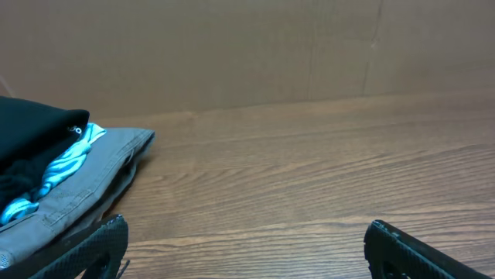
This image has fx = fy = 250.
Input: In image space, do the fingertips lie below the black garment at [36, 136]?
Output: Yes.
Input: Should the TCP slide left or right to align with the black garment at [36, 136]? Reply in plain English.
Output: Left for the black garment.
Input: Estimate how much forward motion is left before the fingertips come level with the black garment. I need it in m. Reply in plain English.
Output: 0.186m forward.
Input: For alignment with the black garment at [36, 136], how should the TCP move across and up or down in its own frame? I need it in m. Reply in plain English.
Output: Shift 0.242m left and 0.049m down.
